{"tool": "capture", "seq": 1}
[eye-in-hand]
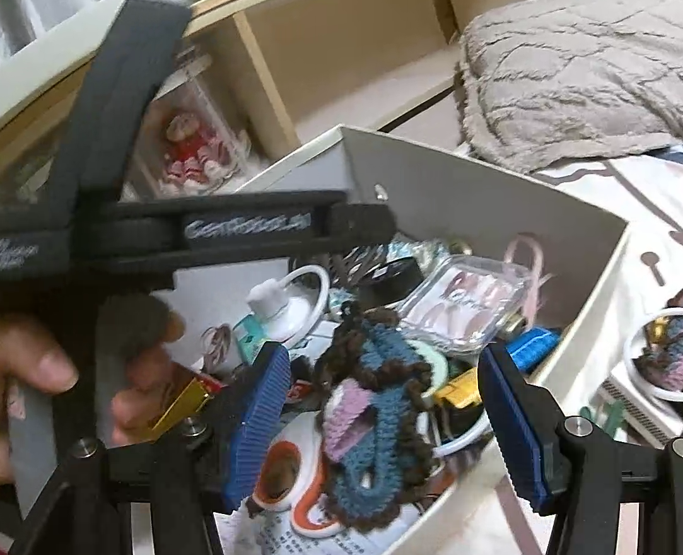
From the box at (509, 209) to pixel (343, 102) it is 61.8 centimetres.
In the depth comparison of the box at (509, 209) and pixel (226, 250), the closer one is pixel (226, 250).
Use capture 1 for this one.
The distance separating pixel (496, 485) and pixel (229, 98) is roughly 58.8 centimetres.
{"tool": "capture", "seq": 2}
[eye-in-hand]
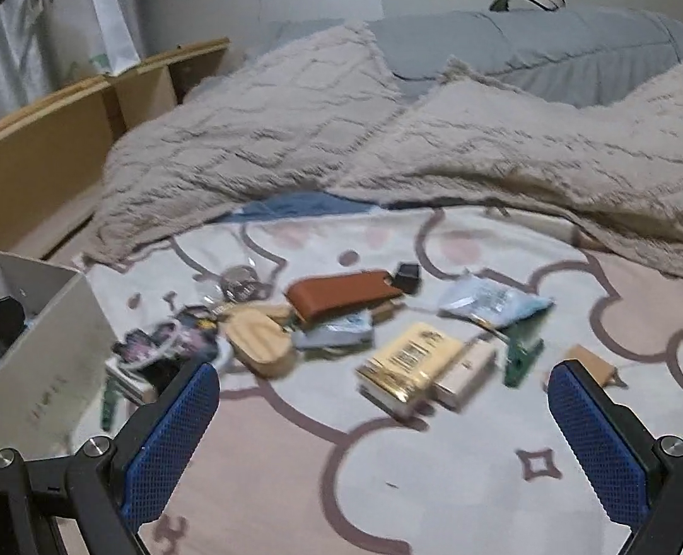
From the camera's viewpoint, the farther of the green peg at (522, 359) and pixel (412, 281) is pixel (412, 281).
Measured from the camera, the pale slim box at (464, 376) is 26.9 centimetres away.
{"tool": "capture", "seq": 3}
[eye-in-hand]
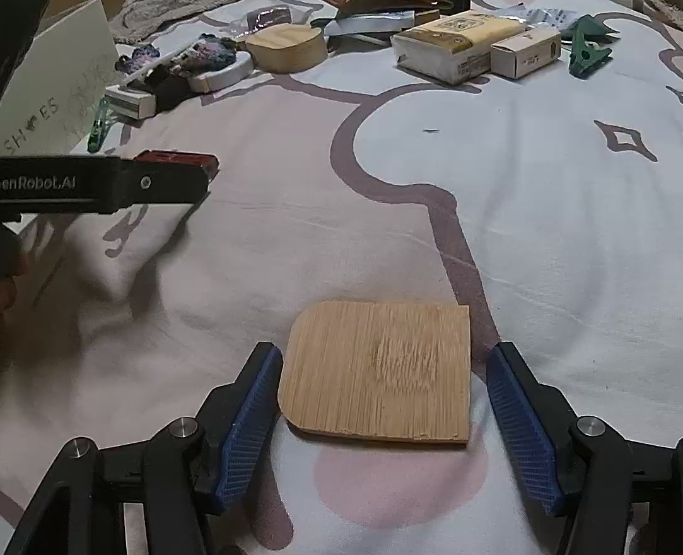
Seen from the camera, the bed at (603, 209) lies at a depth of 12.2 centimetres.
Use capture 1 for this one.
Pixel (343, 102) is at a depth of 75.5 centimetres.
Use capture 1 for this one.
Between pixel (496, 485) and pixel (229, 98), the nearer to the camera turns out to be pixel (496, 485).
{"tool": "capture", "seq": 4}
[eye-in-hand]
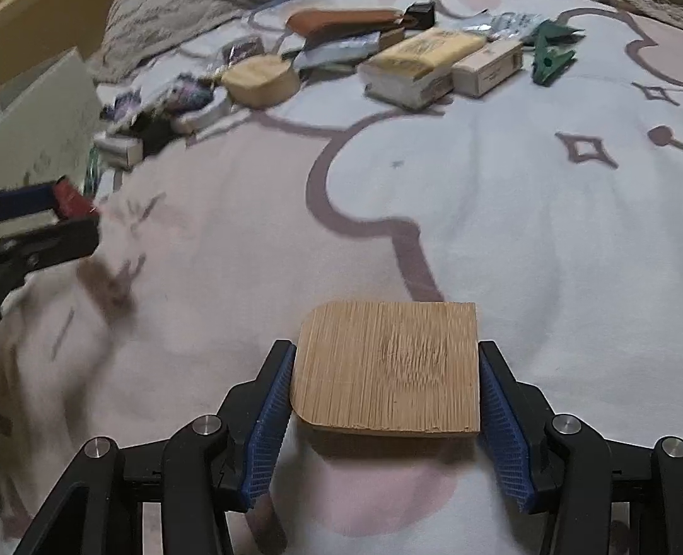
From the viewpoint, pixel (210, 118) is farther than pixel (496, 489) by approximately 20.7 centimetres.
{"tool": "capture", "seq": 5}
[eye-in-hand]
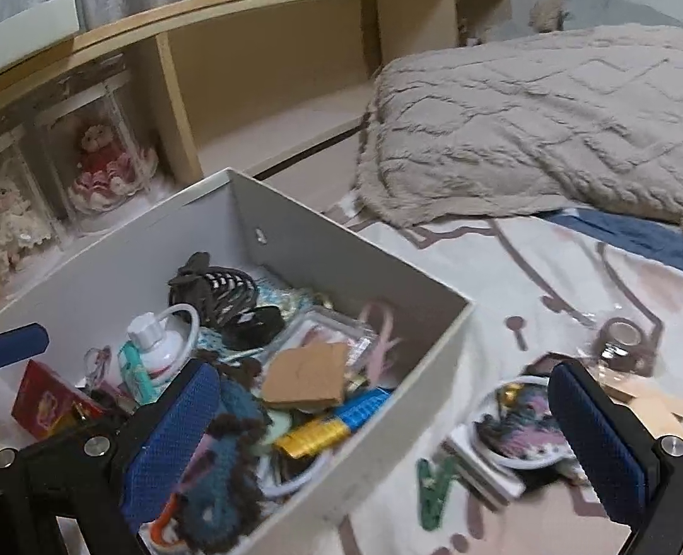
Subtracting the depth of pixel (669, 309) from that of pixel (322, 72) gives 59.5 centimetres.
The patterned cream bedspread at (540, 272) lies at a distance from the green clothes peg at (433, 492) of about 26.0 centimetres.
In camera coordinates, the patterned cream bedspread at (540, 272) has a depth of 37.4 centimetres.
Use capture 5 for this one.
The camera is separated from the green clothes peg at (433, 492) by 22.4 centimetres.
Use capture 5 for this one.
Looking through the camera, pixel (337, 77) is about 92.3 centimetres away.
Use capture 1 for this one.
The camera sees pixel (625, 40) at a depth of 34.5 centimetres.
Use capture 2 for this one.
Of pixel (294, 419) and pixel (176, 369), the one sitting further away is pixel (176, 369).
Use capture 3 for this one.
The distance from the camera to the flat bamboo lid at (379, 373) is 10.3 centimetres.
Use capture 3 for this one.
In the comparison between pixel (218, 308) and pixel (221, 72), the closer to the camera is pixel (218, 308).
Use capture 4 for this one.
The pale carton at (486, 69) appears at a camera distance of 19.6 centimetres.
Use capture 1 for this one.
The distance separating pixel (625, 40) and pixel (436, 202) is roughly 39.8 centimetres.
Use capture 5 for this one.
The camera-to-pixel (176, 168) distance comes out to 57.1 centimetres.
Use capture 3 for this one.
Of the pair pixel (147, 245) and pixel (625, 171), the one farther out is pixel (147, 245).
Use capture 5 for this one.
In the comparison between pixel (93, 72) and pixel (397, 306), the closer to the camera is pixel (397, 306).
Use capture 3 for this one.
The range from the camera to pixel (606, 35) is 21.4 centimetres.
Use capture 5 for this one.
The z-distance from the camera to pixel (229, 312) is 31.4 centimetres.
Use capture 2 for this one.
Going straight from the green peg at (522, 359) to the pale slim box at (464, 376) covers 5.3 centimetres.
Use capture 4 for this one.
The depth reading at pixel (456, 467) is 10.2 centimetres.
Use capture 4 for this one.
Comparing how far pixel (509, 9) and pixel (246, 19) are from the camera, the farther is pixel (246, 19).
